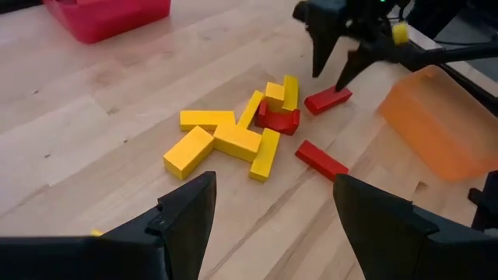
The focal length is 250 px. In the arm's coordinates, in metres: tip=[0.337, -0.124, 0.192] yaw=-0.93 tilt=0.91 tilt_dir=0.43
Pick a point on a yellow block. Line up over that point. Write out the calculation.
Yellow block: pixel (192, 148)
Spot straight below the gripper: (214, 249)
Error right in the image: about -0.038 m
Error up in the image: about 0.109 m
Image right, in the arm's axes = (cos(yaw), sin(yaw)) = (cos(-0.93), sin(-0.93)) = (0.598, -0.802)
Image up, in the arm's axes = (-sin(yaw), cos(yaw)) = (0.802, 0.598)
Move = error right * image right + error up * image up = -0.038 * (0.598, -0.802) + 0.109 * (0.802, 0.598) = (0.065, 0.096) m
New position = tip + move = (0.337, -0.124) + (0.065, 0.096) = (0.402, -0.028) m
Length of the move = sqrt(0.065^2 + 0.096^2) = 0.116 m
Lined up already (within 0.02 m)? 0.116 >= 0.02, so no
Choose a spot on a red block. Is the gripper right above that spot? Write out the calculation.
Red block: pixel (319, 102)
Spot straight below the gripper: (214, 249)
Error right in the image: about 0.153 m
Error up in the image: about 0.227 m
Image right, in the arm's axes = (cos(yaw), sin(yaw)) = (cos(-0.93), sin(-0.93)) = (0.598, -0.802)
Image up, in the arm's axes = (-sin(yaw), cos(yaw)) = (0.802, 0.598)
Move = error right * image right + error up * image up = 0.153 * (0.598, -0.802) + 0.227 * (0.802, 0.598) = (0.274, 0.013) m
New position = tip + move = (0.337, -0.124) + (0.274, 0.013) = (0.611, -0.111) m
Length of the move = sqrt(0.274^2 + 0.013^2) = 0.274 m
Lined up (within 0.02 m)? 0.274 >= 0.02, so no
